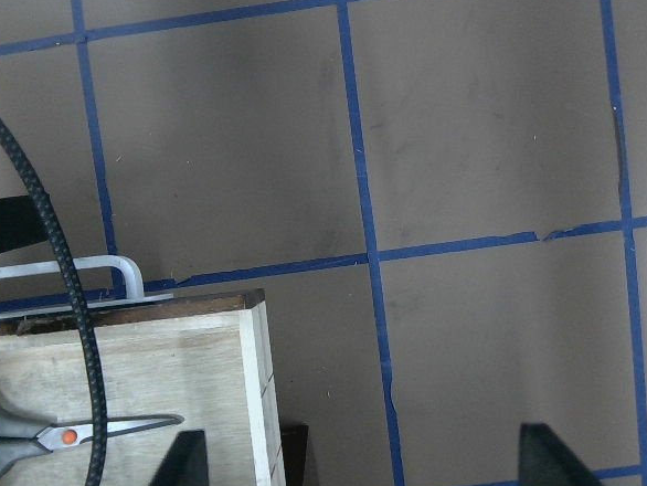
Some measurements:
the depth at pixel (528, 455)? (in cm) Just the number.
13.8

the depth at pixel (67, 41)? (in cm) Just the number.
47.4

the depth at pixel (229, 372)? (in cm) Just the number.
36.9

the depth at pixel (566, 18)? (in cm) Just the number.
46.7

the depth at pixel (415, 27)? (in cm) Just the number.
46.9

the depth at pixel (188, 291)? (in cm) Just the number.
48.8

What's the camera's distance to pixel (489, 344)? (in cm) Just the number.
48.7

